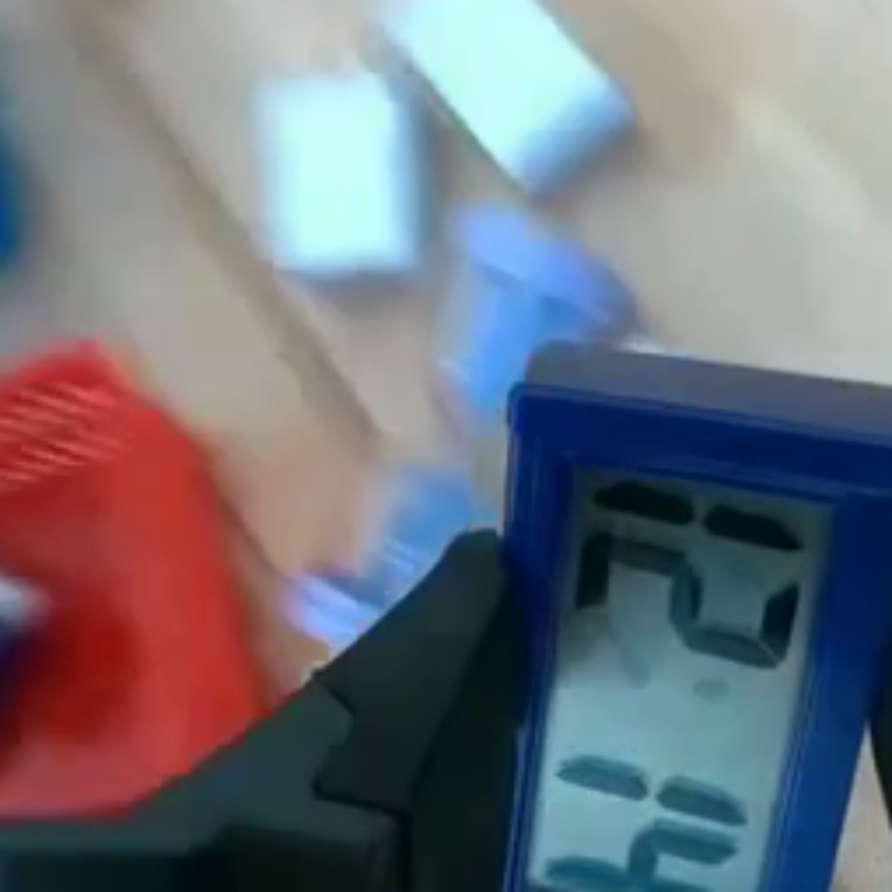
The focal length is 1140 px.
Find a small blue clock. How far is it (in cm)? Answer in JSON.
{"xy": [715, 484], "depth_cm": 8.7}
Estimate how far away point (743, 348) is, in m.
0.270
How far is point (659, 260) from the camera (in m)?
0.279
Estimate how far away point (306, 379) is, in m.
0.296
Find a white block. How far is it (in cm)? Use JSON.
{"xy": [536, 103], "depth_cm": 27.7}
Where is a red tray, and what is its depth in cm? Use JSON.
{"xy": [40, 470], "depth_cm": 29.4}
